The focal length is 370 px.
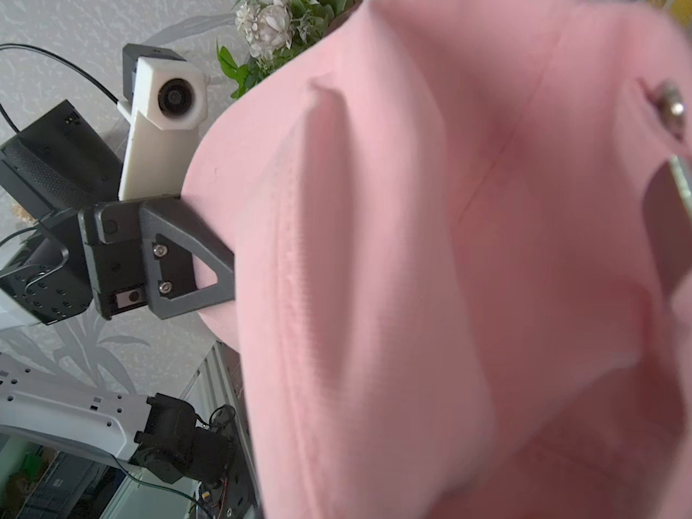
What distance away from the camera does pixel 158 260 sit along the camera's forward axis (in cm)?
20.3

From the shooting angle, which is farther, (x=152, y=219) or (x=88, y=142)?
(x=88, y=142)

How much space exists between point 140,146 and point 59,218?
0.114 meters

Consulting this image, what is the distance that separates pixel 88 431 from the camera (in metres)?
0.435

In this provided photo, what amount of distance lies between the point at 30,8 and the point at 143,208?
671 mm

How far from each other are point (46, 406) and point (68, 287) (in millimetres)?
241

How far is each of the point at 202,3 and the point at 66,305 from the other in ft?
2.084

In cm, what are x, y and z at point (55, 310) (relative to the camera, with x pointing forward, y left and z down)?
(28.4, 23.7, 3.8)

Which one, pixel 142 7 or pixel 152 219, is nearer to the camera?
pixel 152 219

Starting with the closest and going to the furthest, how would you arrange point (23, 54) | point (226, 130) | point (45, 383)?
point (226, 130), point (45, 383), point (23, 54)

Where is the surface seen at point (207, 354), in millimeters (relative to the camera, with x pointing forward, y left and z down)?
(848, 327, 207)

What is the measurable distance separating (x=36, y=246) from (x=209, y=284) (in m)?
0.176

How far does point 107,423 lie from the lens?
0.449 m

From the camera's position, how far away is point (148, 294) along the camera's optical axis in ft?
0.713

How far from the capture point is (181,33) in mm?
672

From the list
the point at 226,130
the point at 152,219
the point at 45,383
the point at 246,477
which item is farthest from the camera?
the point at 246,477

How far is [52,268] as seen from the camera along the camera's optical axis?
0.264 meters

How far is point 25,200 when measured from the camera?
0.822ft

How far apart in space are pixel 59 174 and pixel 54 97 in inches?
21.10

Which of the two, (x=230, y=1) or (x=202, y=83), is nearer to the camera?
(x=202, y=83)

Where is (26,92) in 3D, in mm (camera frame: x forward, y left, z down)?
(590, 558, -272)

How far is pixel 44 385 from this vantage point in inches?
16.65

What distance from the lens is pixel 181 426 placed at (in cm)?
50.3
